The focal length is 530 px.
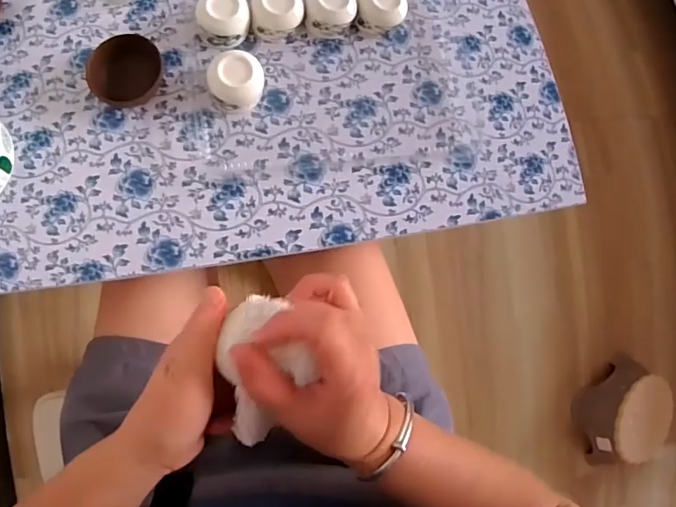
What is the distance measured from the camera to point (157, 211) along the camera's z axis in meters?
0.40

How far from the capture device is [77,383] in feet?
1.38

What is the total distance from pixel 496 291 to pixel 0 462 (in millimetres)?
1056

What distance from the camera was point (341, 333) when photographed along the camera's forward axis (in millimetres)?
250

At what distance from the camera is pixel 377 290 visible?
1.507 feet

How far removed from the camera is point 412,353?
445 mm

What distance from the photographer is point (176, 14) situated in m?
0.41

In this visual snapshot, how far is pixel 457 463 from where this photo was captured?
0.32 metres

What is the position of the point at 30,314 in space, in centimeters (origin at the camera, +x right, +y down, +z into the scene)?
(-58.1, 12.6, 89.4)

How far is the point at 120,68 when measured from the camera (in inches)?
14.79

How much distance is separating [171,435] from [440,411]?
26.2 centimetres

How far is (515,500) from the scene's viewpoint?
0.32 metres

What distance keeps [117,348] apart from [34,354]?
65.1 centimetres

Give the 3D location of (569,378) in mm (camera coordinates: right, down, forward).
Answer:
(540, 276, 1110)

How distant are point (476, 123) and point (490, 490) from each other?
29.8 cm

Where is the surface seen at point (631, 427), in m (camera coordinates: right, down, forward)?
(0.676, 0.373, 1.007)
